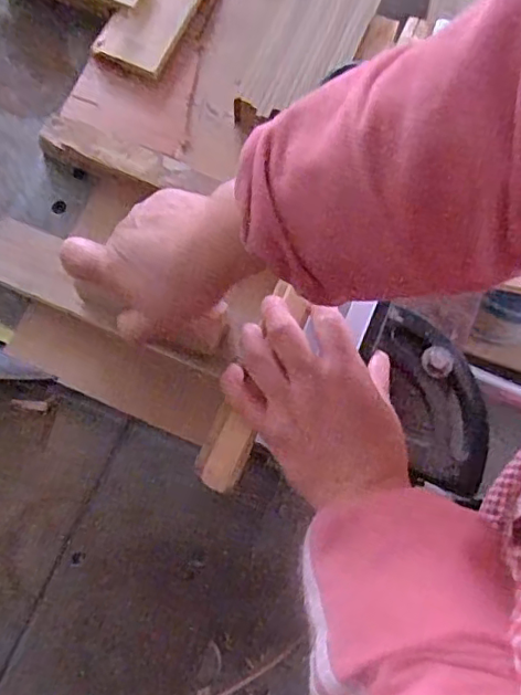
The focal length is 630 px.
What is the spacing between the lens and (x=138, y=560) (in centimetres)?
42.8

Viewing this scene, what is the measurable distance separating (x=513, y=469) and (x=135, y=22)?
0.533 m

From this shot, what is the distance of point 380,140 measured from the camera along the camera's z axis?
0.282 metres

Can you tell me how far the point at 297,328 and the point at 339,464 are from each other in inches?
3.52

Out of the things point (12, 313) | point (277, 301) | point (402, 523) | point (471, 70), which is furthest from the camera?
point (12, 313)

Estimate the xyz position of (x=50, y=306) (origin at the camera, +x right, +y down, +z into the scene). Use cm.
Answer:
(-15.2, -2.9, 46.3)

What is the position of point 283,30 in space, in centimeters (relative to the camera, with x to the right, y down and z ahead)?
(1.9, -26.4, 53.7)

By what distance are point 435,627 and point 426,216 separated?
0.183 metres

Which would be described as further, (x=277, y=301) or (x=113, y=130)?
(x=113, y=130)

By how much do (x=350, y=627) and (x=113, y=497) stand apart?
0.206m

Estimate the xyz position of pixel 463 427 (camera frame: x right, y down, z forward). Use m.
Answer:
(0.146, 0.057, 0.449)

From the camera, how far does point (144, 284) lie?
38.9 centimetres

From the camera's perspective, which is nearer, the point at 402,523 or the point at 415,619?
the point at 415,619

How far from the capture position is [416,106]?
269mm

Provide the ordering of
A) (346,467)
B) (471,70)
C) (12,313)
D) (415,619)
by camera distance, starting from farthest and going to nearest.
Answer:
1. (12,313)
2. (346,467)
3. (415,619)
4. (471,70)

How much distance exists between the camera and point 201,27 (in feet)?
1.758

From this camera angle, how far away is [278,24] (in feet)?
1.768

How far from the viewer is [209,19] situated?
53.9cm

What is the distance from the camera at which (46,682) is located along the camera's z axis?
0.400 metres

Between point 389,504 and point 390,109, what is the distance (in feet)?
0.633

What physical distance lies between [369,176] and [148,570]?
0.969 ft

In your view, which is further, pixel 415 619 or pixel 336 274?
pixel 336 274

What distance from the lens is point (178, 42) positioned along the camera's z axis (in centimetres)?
52.6
